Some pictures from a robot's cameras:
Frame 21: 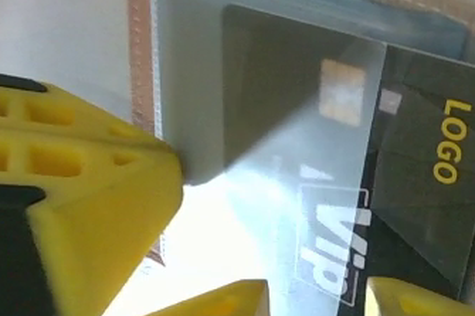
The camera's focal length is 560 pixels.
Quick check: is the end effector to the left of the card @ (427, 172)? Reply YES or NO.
YES.
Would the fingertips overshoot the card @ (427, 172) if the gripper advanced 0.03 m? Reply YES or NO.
YES.
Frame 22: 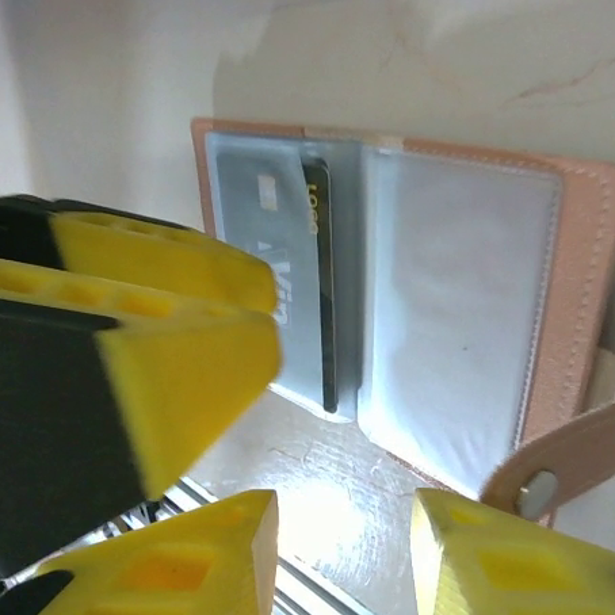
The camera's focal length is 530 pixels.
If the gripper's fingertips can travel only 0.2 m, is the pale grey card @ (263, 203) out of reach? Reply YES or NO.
NO.
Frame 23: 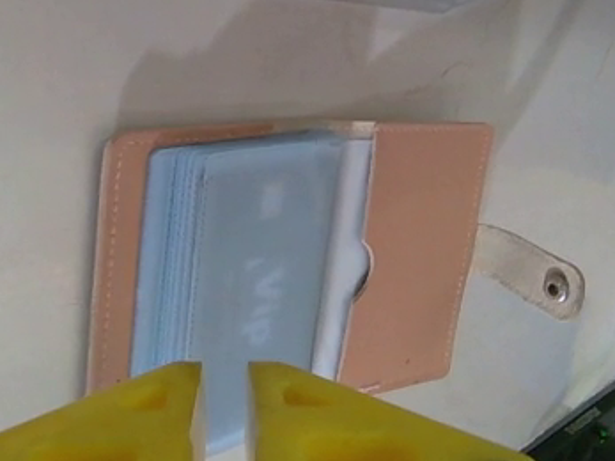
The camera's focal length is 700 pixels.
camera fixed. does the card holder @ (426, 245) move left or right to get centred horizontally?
Left.
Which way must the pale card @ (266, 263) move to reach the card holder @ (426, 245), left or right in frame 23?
Right.
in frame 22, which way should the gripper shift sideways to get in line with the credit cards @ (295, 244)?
Left.
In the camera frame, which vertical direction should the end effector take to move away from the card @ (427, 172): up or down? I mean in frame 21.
Down.
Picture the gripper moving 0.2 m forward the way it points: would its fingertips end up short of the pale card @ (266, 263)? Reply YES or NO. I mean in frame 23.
NO.
